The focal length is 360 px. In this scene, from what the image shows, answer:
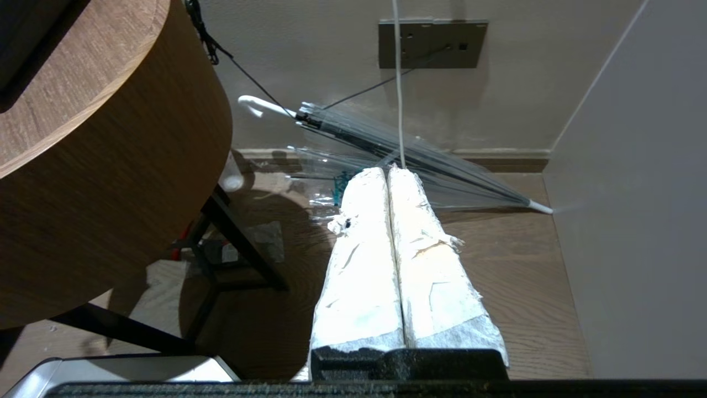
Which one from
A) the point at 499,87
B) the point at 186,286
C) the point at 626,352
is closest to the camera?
the point at 626,352

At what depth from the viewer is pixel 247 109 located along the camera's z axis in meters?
0.759

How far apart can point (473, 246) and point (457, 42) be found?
0.420 metres

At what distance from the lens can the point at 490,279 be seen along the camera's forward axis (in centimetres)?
74.2

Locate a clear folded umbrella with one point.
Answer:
[442, 166]

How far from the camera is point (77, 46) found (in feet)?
0.944

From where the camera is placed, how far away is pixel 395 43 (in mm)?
601

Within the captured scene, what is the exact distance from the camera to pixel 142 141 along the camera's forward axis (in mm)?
275

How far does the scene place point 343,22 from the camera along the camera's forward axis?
0.576 metres

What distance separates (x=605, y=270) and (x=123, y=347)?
37.05 inches

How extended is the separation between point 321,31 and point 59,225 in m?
0.478

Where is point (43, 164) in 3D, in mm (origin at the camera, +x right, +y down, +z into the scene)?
(-196, -24, 221)

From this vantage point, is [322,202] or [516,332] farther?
[322,202]

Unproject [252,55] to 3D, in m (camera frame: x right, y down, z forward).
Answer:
(-0.188, -0.266, 0.640)

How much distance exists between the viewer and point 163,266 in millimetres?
826

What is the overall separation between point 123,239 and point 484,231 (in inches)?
27.46

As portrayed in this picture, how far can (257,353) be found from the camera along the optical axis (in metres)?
0.719

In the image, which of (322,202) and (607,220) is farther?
(322,202)
